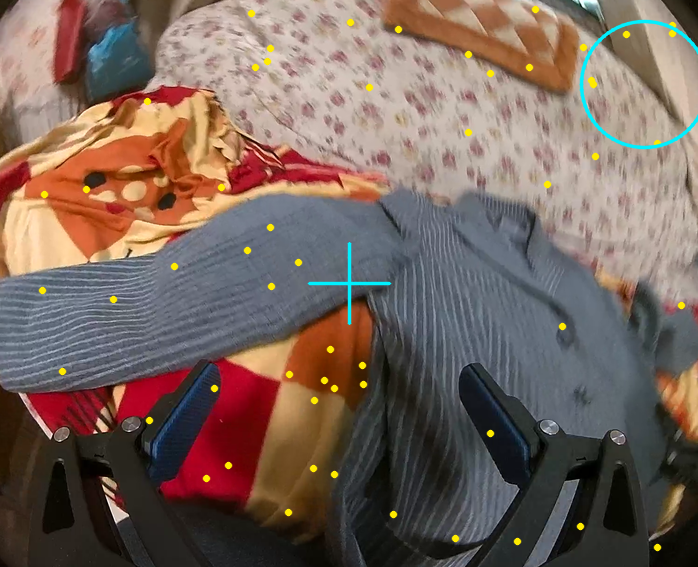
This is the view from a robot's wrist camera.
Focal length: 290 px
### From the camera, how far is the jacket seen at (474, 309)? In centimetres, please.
23.7

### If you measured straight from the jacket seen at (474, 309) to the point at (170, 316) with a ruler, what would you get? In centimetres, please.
24.6

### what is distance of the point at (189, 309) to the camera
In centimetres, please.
18.0

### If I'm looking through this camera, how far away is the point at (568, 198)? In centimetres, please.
41.6

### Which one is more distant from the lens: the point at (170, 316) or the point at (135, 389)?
point at (170, 316)

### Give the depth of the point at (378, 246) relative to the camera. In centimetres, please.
22.0

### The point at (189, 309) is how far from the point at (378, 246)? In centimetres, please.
14.9

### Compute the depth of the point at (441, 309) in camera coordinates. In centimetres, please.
22.5

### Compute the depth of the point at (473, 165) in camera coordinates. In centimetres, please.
43.1

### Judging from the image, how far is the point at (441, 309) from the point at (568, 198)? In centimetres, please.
44.0

